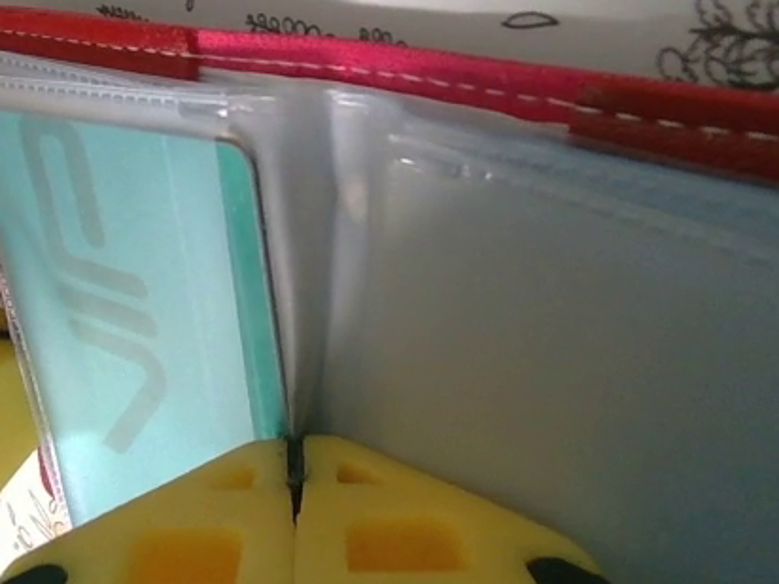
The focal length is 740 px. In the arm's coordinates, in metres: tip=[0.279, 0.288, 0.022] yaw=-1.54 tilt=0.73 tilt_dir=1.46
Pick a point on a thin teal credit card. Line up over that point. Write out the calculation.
Thin teal credit card: pixel (125, 231)
Spot straight below the gripper: (326, 450)
Gap right in the image ≈ -0.026 m
Gap up in the image ≈ 0.028 m
Image right, in the arm's axes = (cos(yaw), sin(yaw)) = (cos(-1.54), sin(-1.54)) = (0.031, -1.000)
Image up, in the arm's axes = (-sin(yaw), cos(yaw)) = (1.000, 0.031)
Move = gap right × image right + gap up × image up = -0.026 × (0.031, -1.000) + 0.028 × (1.000, 0.031) = (0.027, 0.027) m
Target = tip + move = (0.279, 0.288) + (0.027, 0.027) = (0.306, 0.315) m
Length of the move = √(0.027² + 0.027²) = 0.038 m
Already lined up (within 0.02 m)? 0.038 ≥ 0.02, so no
